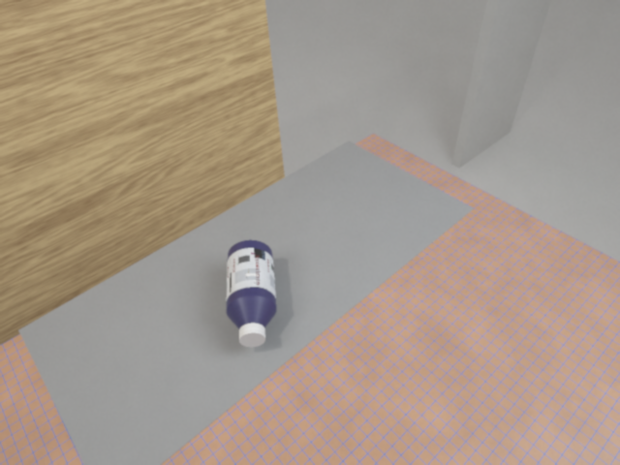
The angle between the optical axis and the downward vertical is 45°.
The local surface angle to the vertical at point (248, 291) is 88°.
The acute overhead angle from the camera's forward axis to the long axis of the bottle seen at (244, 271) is 4°.
